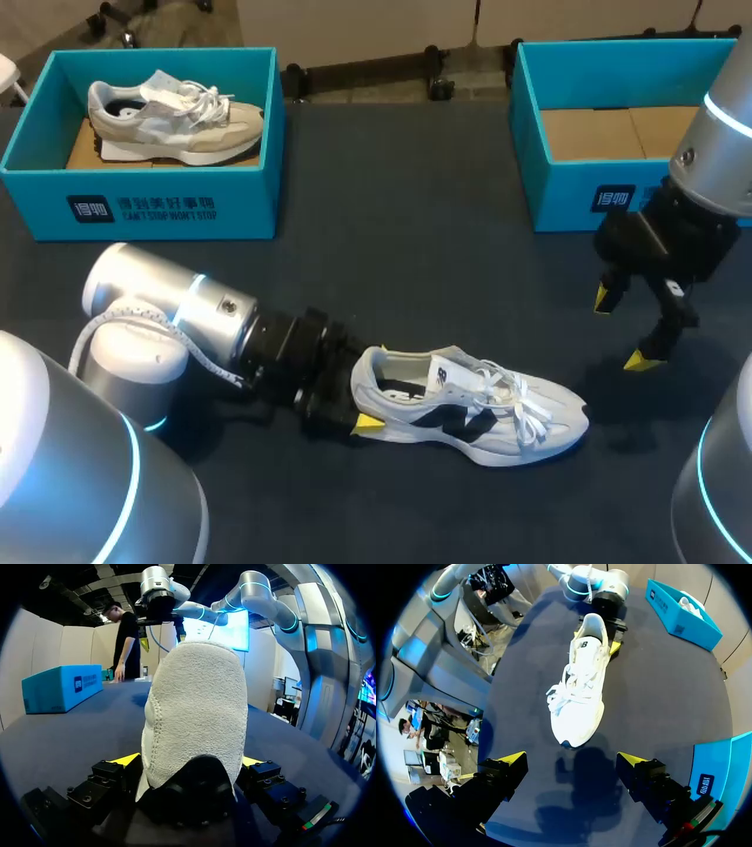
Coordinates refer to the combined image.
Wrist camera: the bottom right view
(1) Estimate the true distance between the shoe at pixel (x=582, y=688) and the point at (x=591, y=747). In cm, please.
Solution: About 12.8 cm
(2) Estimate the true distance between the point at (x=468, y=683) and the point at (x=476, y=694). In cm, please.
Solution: About 9.7 cm
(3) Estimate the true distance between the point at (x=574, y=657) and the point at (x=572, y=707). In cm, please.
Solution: About 11.7 cm
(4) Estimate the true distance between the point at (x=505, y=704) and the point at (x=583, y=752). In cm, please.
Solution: About 25.4 cm
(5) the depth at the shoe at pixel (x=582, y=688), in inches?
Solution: About 8.9 in
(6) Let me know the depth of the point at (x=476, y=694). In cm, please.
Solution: About 60.0 cm
